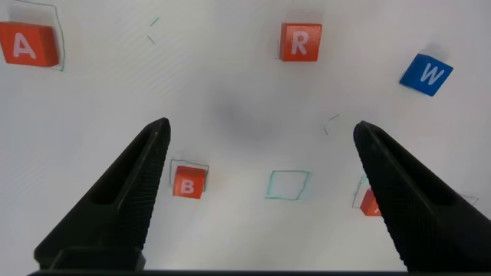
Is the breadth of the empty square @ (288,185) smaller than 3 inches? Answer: Yep
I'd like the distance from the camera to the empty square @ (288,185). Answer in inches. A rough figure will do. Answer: 11 inches
